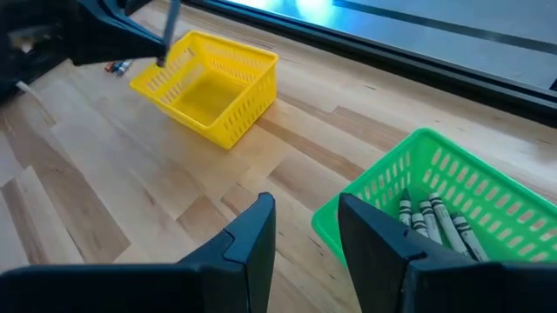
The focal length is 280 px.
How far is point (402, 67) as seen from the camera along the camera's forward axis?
0.313 metres

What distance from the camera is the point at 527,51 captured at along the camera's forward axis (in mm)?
1369

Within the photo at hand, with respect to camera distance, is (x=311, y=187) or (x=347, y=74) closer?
(x=311, y=187)

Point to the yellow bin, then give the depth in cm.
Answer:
(213, 83), 38.4 cm

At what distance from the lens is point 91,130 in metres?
0.393

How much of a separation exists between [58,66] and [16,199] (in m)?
0.299

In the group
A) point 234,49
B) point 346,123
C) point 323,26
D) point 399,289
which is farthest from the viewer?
point 323,26

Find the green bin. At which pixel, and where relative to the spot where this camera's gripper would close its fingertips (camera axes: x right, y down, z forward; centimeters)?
(452, 174), offset (11.3, -0.5, 9.6)

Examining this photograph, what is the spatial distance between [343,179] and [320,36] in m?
0.207

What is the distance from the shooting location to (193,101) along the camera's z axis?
37.3 cm

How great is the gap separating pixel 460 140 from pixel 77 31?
1.151 feet

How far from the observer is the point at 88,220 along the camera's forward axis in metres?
0.306

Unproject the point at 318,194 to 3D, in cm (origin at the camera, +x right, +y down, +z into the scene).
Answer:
(3.1, 3.5, 26.1)

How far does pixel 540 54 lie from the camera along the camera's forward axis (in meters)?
1.342

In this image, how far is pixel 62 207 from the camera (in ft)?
1.067

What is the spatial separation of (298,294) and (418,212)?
11.5 centimetres

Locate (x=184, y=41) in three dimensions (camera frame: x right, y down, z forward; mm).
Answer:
(-127, -147, 359)

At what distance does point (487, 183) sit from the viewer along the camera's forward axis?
0.184 m

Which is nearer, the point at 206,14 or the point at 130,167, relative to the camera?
the point at 130,167
